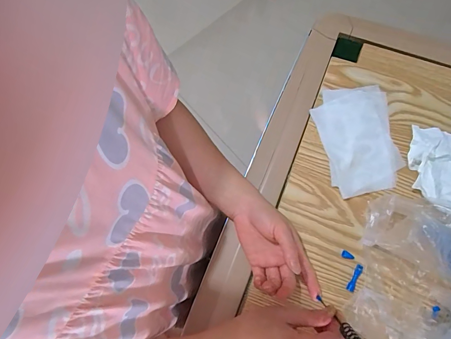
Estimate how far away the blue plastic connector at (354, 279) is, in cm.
43.0
